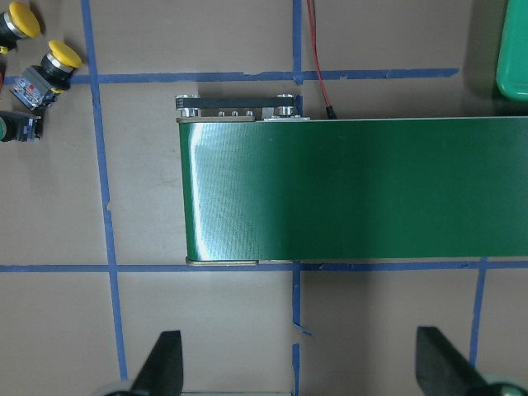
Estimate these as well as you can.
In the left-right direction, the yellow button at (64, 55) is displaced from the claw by 234mm to the left.
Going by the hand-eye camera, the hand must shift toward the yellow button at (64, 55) up.
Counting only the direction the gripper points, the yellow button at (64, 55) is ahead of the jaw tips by 275mm.
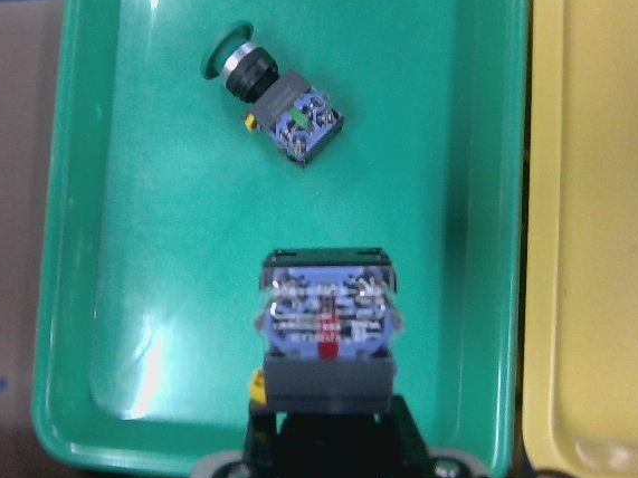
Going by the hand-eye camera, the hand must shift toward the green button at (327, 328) up.
